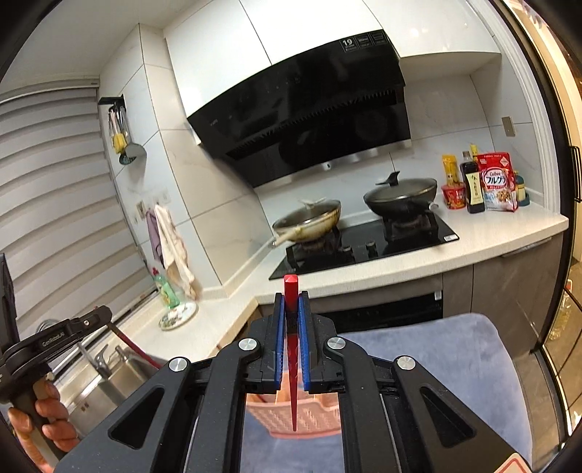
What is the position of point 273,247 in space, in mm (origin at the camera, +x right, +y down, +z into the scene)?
(-112, 16, 1318)

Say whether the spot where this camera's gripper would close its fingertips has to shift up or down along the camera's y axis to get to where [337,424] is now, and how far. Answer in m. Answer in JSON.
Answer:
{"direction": "down", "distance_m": 0.274}

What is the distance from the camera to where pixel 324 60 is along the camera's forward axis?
1.962 ft

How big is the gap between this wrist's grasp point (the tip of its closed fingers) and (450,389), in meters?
0.405

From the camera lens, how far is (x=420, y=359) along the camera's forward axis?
382 mm

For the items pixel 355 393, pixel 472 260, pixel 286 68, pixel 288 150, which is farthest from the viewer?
pixel 288 150

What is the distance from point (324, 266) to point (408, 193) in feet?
1.365

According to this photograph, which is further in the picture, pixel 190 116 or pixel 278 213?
pixel 278 213

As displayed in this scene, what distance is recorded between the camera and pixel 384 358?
432mm

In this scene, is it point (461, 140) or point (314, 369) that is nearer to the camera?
point (314, 369)

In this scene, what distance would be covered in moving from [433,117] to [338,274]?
95.9 centimetres

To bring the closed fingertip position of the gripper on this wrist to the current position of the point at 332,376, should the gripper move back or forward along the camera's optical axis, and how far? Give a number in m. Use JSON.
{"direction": "back", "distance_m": 0.066}

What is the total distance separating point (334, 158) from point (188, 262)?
0.842 metres

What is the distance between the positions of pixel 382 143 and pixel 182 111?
3.160 ft

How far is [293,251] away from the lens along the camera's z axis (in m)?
1.076

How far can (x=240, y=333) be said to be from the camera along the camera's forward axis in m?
0.722

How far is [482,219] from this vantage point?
0.666 meters

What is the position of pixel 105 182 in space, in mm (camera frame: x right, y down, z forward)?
(-979, -326, 841)

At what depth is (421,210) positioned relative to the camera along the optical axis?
0.742 meters

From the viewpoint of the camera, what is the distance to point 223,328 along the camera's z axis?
2.234 ft

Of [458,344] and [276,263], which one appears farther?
[276,263]

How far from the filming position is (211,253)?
0.879m

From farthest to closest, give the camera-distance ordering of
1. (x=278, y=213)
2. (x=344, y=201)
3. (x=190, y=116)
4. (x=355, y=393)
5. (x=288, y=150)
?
(x=278, y=213)
(x=344, y=201)
(x=288, y=150)
(x=190, y=116)
(x=355, y=393)

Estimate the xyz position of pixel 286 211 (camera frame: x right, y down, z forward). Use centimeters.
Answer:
(-3.6, -19.6, 131.9)

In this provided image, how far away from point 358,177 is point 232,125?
681 mm

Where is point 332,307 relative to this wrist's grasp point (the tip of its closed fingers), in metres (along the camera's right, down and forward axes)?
(0.139, 0.187, 0.637)

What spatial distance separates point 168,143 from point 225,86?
333 mm
